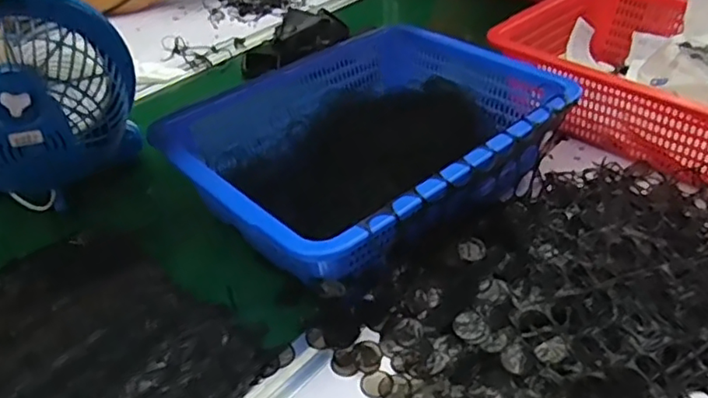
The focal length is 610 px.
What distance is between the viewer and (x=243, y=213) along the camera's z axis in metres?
0.52

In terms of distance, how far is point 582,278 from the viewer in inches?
22.69

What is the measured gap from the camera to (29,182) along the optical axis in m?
0.68

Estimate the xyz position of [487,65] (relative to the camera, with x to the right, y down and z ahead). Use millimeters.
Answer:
(159, -159, 729)

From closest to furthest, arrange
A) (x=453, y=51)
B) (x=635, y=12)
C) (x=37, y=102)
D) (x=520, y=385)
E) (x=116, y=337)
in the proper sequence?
(x=520, y=385) < (x=116, y=337) < (x=37, y=102) < (x=453, y=51) < (x=635, y=12)

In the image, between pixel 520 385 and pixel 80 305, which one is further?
pixel 80 305

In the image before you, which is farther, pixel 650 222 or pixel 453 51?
pixel 453 51

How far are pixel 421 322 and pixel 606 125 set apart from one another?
36.4cm

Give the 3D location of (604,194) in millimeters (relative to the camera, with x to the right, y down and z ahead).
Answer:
(276, -5, 673)

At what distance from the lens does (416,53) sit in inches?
31.04

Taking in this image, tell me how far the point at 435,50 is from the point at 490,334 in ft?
1.29

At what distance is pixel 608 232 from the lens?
0.59 m

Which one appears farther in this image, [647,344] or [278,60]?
[278,60]

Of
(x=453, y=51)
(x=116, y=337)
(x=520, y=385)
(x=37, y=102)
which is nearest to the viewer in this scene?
(x=520, y=385)

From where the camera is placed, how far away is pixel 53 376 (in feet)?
1.72

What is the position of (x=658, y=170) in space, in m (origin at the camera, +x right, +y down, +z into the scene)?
(0.357, -0.033, 0.717)

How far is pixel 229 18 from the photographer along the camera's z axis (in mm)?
1119

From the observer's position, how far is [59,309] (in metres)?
0.57

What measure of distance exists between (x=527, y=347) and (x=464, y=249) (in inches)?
4.83

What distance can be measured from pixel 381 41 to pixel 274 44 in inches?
8.61

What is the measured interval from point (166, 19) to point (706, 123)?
88.6cm

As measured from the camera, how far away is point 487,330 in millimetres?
519

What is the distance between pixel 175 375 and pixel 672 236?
1.630 feet
